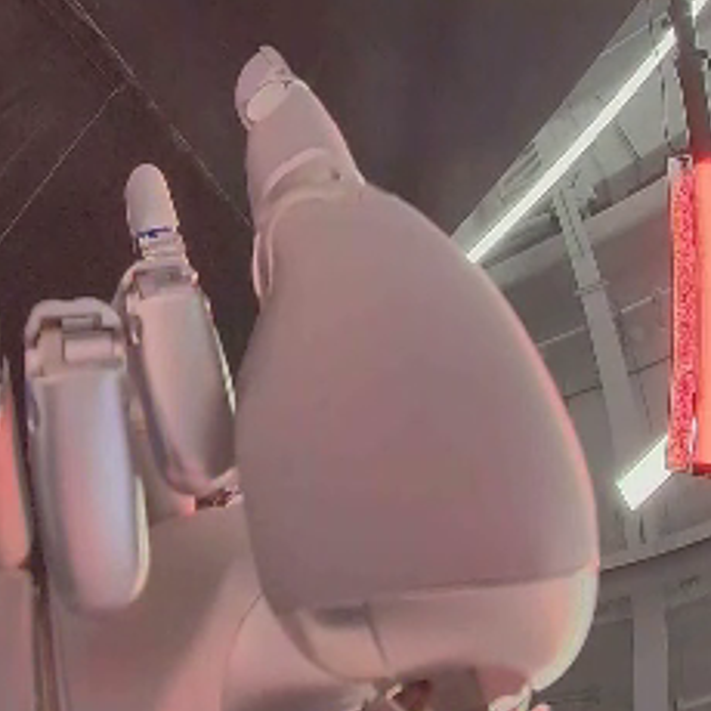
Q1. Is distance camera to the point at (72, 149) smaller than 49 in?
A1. Yep.

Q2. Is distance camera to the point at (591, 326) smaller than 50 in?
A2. Nope.

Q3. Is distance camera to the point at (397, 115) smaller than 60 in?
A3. Yep.

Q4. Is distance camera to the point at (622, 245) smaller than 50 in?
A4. Nope.

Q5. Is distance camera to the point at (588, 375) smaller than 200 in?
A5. Yep.

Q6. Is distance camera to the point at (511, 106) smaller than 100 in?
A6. Yep.

